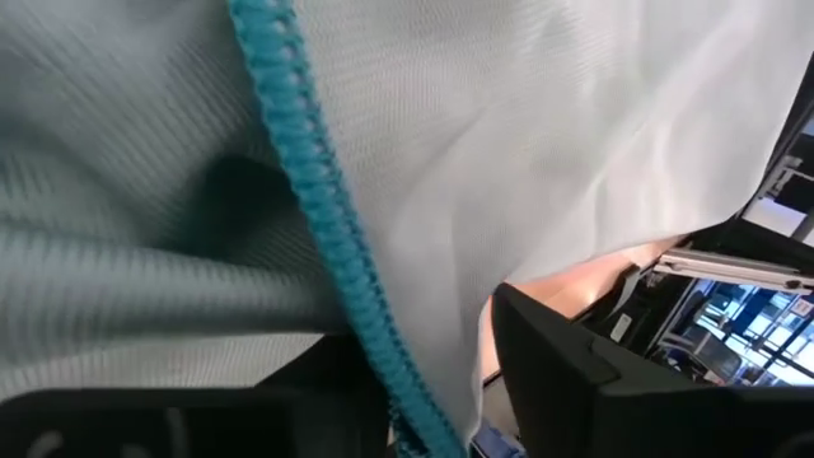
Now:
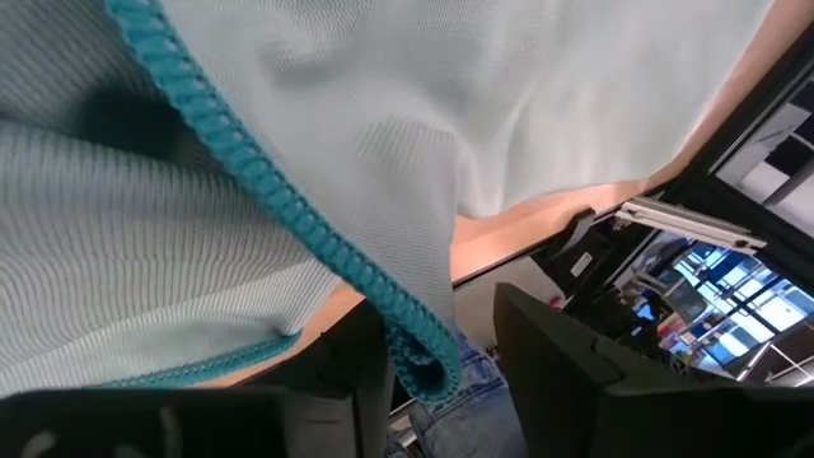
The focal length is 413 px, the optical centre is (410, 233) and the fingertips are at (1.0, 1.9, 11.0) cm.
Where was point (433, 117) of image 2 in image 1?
[531, 185]
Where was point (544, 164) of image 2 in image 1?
[629, 215]
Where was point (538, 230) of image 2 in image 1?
[588, 295]
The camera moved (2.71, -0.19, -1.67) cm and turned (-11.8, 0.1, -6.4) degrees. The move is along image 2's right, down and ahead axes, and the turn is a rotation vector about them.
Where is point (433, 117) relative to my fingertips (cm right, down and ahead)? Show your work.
In image 1: (531, 185)
Lens distortion: small
Corrected for the turn = (531, 185) rotated by (11.8, -0.1, 6.4) degrees = (545, 110)
Shift in x = 545 - 433 = 112 px
Pixels from centre = 545 - 410 = 135 px
Depth = (focal length * move right - pixels from centre * move ahead) / shift = (413 * 2.71 - 135 * (-1.67)) / 112 = (1119.23 - (-225.45)) / 112 = 1344.68 / 112 = 12.0 cm
Right of the camera = (x - centre x) * depth / focal length = (433 - 410) * 12.0 / 413 = 0.7 cm
Down from the camera = (y - centre y) * depth / focal length = (117 - 233) * 12.0 / 413 = -3.4 cm
Offset = (right, down, depth) - fingertips = (0.7, -3.4, 12.0) - (1.0, 1.9, 11.0) = (-0.3, -5.3, 1.0) cm
Would closing now pinch that exact spot? no
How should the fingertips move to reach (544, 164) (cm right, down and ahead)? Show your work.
In image 1: (629, 215)
Lens distortion: small
Corrected for the turn = (629, 215) rotated by (11.8, -0.1, 6.4) degrees = (639, 154)
Shift in x = 639 - 544 = 95 px
Pixels from centre = 639 - 410 = 229 px
Depth = (focal length * move right - pixels from centre * move ahead) / shift = (413 * 2.71 - 229 * (-1.67)) / 95 = (1119.23 - (-382.43)) / 95 = 1501.66 / 95 = 15.8 cm
Right of the camera = (x - centre x) * depth / focal length = (544 - 410) * 15.8 / 413 = 5.1 cm
Down from the camera = (y - centre y) * depth / focal length = (164 - 233) * 15.8 / 413 = -2.6 cm
Offset = (right, down, depth) - fingertips = (5.1, -2.6, 15.8) - (1.0, 1.9, 11.0) = (4.1, -4.5, 4.8) cm
Would closing now pinch that exact spot? no
